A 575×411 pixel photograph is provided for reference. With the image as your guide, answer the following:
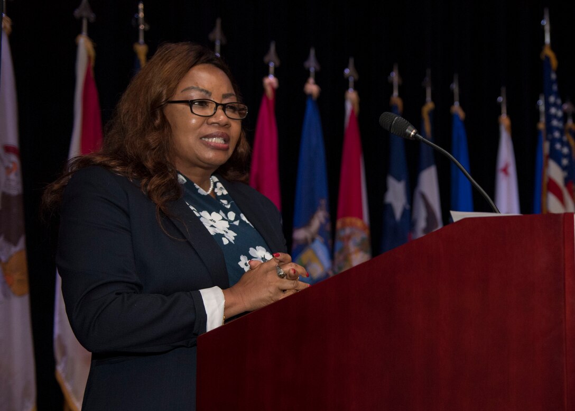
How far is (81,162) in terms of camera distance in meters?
1.56

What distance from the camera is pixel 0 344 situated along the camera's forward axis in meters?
2.57

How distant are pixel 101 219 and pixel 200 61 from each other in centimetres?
67

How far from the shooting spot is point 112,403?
130 centimetres

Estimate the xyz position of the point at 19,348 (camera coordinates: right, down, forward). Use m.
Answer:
(-1.24, 0.66, 2.63)

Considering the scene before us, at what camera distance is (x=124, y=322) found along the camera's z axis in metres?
1.23

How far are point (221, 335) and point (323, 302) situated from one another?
0.72ft

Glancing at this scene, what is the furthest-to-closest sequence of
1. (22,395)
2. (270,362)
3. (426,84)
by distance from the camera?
(426,84)
(22,395)
(270,362)

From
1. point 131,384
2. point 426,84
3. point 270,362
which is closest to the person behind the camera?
point 270,362

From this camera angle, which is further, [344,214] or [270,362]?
[344,214]

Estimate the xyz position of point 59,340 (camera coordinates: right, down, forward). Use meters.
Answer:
(-1.10, 0.65, 2.74)

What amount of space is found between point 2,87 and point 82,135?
43cm

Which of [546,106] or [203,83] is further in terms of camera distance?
[546,106]

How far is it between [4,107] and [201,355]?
83.9 inches

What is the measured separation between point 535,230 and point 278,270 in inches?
25.1

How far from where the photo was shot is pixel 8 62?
2.77 m

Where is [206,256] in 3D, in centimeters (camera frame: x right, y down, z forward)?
(-21, 13, 145)

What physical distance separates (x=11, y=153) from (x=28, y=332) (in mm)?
845

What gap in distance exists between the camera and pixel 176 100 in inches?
68.2

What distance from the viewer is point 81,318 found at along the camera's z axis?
1.27 meters

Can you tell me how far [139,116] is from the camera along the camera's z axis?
174cm

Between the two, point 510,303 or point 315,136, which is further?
point 315,136

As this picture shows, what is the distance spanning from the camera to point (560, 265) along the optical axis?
77 cm
